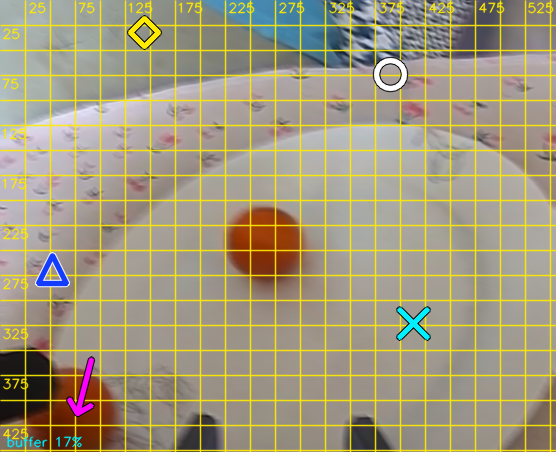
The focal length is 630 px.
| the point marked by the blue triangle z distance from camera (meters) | 0.325 |
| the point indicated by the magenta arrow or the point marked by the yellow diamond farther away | point marked by the yellow diamond |
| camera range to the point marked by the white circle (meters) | 0.351 |
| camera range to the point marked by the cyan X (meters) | 0.217 |
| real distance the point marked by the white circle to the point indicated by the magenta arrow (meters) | 0.249 |
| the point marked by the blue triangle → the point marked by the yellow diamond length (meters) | 0.167 |
